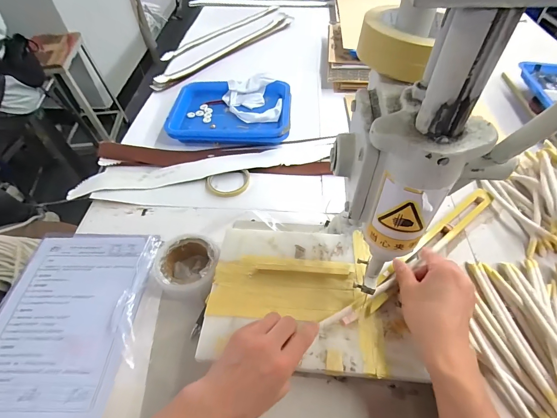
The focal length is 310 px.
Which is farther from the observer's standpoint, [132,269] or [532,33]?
[532,33]

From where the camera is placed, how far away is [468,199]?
20.49 inches

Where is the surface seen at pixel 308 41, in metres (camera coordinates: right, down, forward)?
(0.098, -0.540, 1.004)

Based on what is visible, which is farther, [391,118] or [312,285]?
[312,285]

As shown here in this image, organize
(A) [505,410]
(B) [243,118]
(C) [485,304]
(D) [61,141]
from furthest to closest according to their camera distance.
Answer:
(D) [61,141]
(B) [243,118]
(C) [485,304]
(A) [505,410]

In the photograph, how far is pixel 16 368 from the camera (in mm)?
426

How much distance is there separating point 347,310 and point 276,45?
0.892 m

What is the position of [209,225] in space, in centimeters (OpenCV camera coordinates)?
(-12.8, 3.1, 57.3)

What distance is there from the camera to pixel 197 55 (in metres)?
0.955

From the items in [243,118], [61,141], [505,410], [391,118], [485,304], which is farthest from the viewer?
[61,141]

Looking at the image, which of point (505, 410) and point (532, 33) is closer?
point (505, 410)

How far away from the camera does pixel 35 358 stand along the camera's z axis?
435 millimetres

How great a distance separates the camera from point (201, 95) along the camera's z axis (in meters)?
0.804

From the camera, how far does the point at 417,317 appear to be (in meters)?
0.353

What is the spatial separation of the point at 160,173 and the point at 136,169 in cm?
5.1

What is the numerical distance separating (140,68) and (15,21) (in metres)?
0.757

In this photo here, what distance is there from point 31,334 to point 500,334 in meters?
0.640

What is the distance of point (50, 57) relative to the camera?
4.209 ft

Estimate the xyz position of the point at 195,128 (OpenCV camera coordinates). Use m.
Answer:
(-0.193, -0.186, 0.723)

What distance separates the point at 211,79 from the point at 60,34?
3.529ft

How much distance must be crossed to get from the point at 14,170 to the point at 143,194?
3.995 ft

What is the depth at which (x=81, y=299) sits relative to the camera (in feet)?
1.583

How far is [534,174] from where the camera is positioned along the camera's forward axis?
0.527 m
